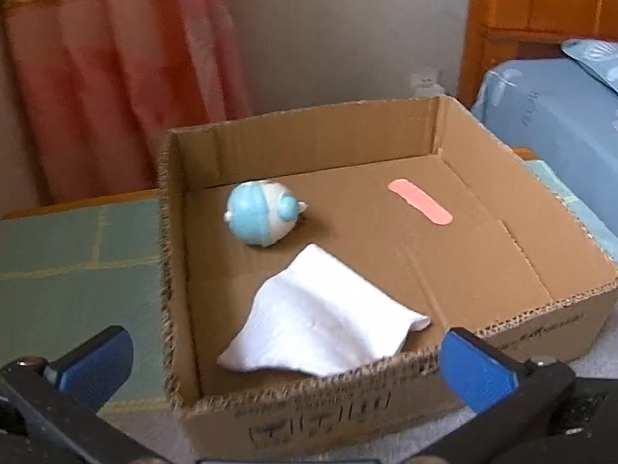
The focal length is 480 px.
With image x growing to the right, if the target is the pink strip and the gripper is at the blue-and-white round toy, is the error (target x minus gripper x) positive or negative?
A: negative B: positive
B

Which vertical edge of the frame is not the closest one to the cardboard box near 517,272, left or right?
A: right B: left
B

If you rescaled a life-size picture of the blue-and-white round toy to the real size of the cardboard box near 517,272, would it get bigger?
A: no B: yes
B

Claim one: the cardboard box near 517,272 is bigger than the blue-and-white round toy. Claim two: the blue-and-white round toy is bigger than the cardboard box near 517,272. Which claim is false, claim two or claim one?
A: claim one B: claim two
B

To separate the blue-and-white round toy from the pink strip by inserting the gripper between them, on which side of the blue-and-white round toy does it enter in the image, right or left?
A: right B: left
A

